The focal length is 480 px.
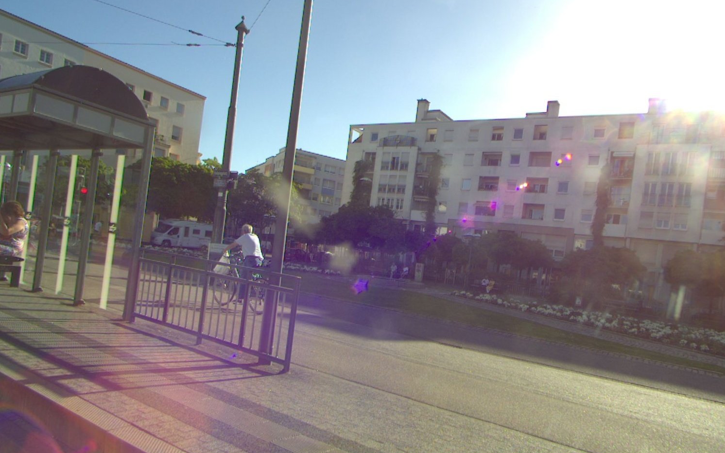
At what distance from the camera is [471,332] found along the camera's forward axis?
37.0ft

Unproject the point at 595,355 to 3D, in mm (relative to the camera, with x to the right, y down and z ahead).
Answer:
(5048, 2671, 9843)

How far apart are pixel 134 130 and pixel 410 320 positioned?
7950mm

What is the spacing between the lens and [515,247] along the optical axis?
124 feet

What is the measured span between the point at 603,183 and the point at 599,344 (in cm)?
4080

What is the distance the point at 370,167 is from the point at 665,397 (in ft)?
193

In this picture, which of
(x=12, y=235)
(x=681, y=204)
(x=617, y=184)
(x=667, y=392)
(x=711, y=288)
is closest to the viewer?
(x=667, y=392)

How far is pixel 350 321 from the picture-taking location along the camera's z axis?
1144 centimetres

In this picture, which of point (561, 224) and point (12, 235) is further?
point (561, 224)

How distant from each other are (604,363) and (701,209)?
138 feet

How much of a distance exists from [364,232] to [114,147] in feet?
109

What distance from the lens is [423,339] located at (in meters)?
10.0

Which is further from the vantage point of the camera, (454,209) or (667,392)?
(454,209)

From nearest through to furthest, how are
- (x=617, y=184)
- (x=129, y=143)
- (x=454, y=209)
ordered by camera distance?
1. (x=129, y=143)
2. (x=617, y=184)
3. (x=454, y=209)

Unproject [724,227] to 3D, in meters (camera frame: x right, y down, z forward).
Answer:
(35.18, 0.02, 44.19)

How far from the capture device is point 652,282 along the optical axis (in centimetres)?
4567

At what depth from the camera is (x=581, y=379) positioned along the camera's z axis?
743 centimetres

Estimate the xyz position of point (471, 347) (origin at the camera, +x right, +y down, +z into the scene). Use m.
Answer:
(2.25, 2.41, 9.62)

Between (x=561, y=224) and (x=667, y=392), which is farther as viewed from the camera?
(x=561, y=224)

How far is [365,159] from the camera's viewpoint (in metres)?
65.8

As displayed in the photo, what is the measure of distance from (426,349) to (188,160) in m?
58.7

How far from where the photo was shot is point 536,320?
1529 cm

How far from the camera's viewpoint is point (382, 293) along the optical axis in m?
18.3
